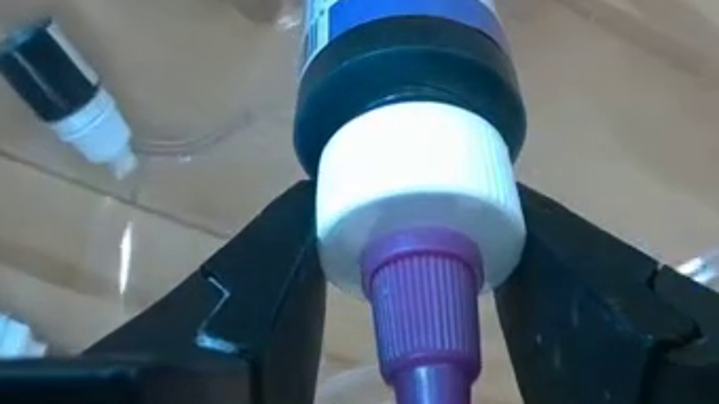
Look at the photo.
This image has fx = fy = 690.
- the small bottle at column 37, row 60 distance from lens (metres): 0.18
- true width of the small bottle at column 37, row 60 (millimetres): 17
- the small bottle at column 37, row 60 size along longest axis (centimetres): 5
